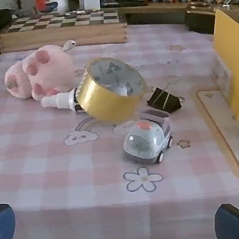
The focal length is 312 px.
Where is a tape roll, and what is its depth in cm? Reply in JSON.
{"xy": [112, 95], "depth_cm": 36.2}
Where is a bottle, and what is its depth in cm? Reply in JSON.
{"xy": [59, 102], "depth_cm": 41.8}
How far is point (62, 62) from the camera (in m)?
0.433
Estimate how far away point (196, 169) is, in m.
0.324
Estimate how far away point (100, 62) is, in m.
0.411
